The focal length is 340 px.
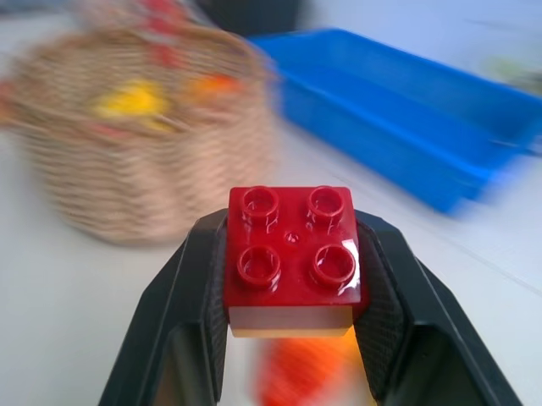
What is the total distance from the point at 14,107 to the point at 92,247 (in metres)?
0.108

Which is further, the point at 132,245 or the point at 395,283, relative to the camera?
the point at 132,245

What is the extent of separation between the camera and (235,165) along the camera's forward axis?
24.6cm

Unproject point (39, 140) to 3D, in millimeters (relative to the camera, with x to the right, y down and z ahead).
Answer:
(-133, -35, 194)

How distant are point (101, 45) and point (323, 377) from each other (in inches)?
13.03

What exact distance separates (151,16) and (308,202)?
321 millimetres

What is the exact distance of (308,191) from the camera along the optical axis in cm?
8.6

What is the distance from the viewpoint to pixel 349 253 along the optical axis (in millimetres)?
72

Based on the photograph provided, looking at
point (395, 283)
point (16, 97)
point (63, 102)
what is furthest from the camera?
point (63, 102)

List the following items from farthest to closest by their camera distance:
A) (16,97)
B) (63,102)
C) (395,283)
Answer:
(63,102)
(16,97)
(395,283)

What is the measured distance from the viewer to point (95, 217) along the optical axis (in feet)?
0.779

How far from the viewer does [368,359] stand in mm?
71

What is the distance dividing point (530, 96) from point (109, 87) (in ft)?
1.590

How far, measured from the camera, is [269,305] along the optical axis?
7.1cm

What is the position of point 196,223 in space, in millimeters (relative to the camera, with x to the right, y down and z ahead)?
(-17, 5, 83)

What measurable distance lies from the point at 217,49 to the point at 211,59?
0.061 feet

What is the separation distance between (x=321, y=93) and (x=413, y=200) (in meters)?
0.139

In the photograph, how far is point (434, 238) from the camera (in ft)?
0.970

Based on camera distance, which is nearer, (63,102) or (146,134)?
(146,134)

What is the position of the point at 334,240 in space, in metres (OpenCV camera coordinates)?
(0.016, 0.009, 0.078)

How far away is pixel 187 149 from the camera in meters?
0.206

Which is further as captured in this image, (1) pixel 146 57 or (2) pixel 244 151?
(1) pixel 146 57

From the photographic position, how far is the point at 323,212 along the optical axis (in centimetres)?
7.9
